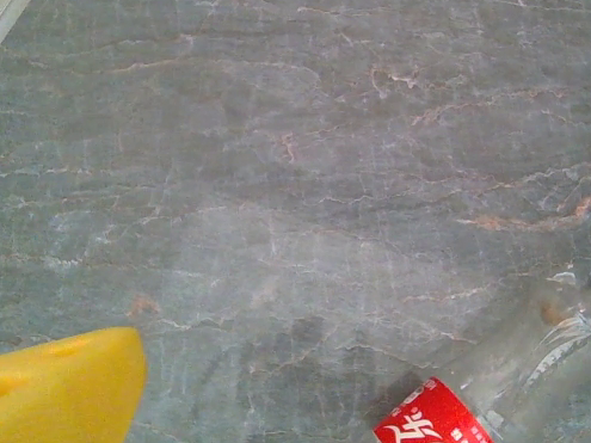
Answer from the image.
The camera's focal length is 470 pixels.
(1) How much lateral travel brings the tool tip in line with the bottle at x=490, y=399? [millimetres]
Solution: Roughly 75 mm right for the bottle at x=490, y=399.
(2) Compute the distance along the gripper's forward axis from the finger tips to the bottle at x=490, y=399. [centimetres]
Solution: The bottle at x=490, y=399 is 13.4 cm ahead.
